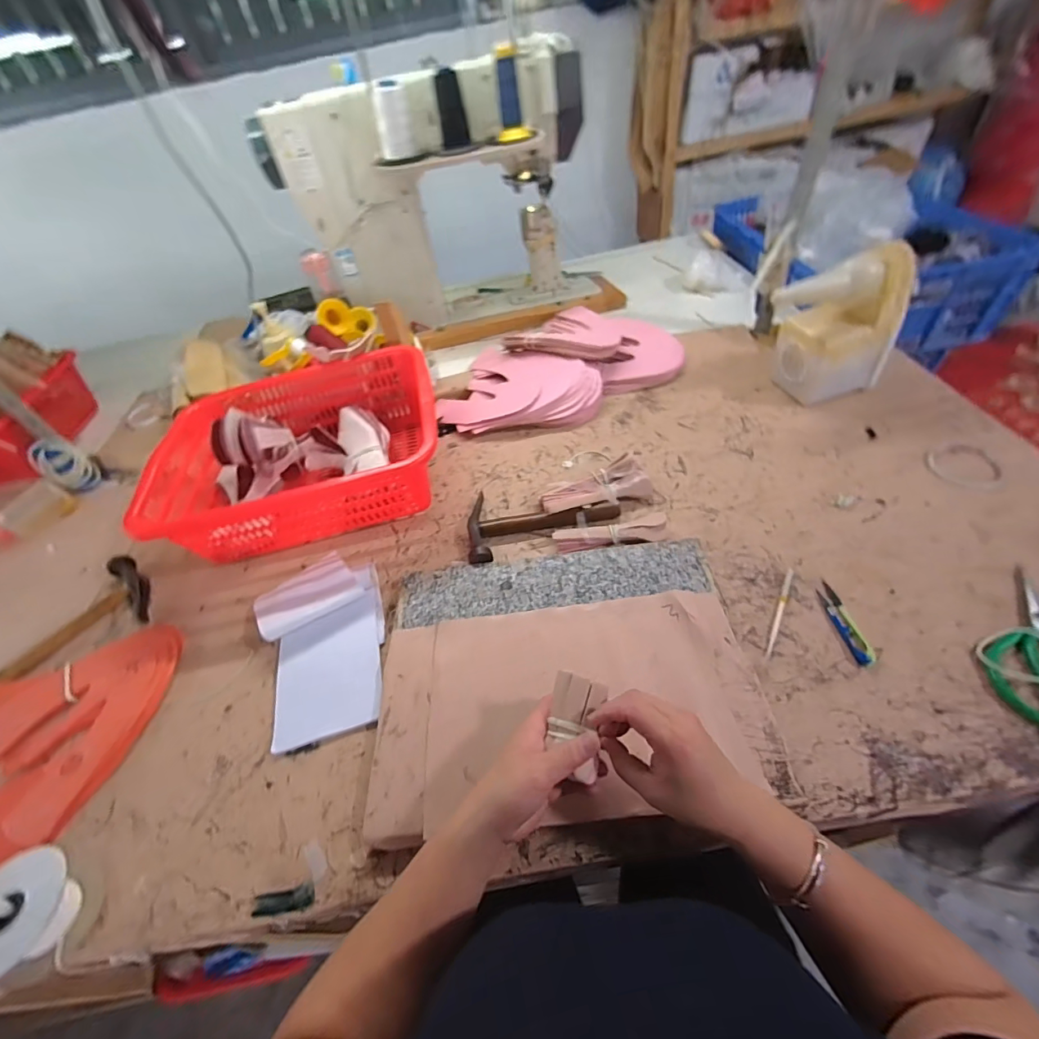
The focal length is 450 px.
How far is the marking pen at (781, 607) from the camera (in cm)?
52.9
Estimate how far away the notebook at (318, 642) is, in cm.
57.7
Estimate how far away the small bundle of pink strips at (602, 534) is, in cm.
62.0
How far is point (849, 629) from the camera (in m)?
0.51
